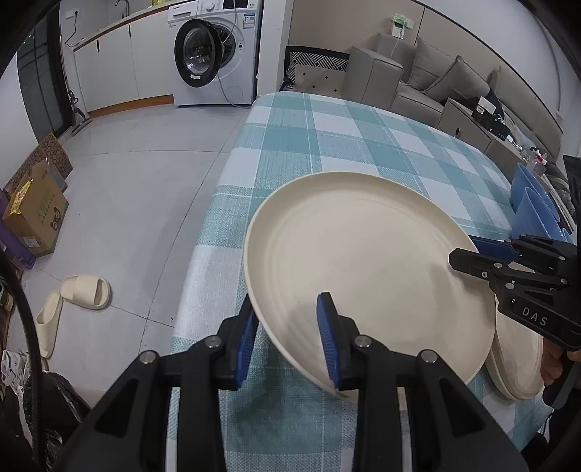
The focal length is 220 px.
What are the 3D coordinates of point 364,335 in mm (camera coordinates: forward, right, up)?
(79, 30, -37)

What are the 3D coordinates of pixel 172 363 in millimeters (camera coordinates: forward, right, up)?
(67, -44, -46)

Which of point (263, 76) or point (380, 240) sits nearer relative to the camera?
point (380, 240)

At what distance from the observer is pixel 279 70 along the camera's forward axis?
48.24 inches

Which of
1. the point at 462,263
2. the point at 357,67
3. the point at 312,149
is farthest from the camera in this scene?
the point at 357,67

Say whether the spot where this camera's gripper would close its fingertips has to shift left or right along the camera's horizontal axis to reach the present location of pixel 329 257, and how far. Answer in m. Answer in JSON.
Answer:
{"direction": "right", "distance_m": 0.029}

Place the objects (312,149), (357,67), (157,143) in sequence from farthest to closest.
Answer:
(357,67) > (157,143) > (312,149)

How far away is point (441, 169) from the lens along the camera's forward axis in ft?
0.99

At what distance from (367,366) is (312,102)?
44.3 centimetres

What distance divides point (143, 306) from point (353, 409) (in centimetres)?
64.4

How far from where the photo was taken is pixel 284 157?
25.0 cm

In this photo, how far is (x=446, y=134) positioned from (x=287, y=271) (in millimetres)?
586

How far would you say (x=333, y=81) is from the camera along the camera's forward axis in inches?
60.49

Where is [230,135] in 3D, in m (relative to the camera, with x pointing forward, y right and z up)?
(1.083, -0.320, 0.573)

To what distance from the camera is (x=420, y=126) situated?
15.99 inches

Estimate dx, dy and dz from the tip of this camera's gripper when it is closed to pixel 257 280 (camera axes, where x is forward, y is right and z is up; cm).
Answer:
(-0.6, -1.8, 1.2)

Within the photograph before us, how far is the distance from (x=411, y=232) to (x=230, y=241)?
15.8 cm

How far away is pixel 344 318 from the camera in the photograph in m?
0.10

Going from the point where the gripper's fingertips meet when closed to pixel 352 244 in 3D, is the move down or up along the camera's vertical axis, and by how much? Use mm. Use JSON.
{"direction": "up", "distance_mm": 33}

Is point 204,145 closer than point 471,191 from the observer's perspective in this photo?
No

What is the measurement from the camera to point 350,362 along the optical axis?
0.227 feet

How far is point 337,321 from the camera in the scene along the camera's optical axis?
0.299 ft

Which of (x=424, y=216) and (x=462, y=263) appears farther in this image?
(x=424, y=216)

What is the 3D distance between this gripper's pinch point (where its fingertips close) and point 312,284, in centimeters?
2.2

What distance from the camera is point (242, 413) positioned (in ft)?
0.35

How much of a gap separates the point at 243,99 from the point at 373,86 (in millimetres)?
847

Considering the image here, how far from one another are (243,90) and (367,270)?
59.66 inches
